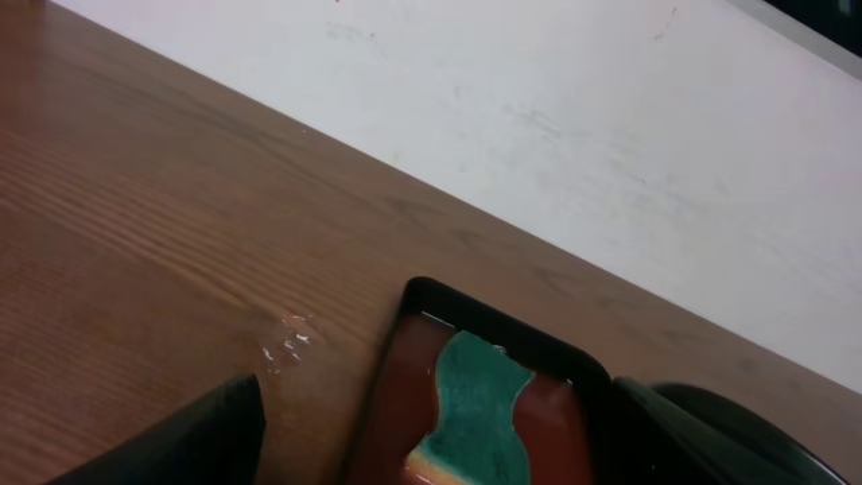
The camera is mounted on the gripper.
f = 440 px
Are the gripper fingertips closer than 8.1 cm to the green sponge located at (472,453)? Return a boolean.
false
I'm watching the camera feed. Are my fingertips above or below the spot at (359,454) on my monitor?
above
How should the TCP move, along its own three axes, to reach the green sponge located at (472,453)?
right 2.3 cm, then down 16.3 cm, then forward 11.4 cm
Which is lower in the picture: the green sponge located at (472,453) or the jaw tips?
the green sponge located at (472,453)
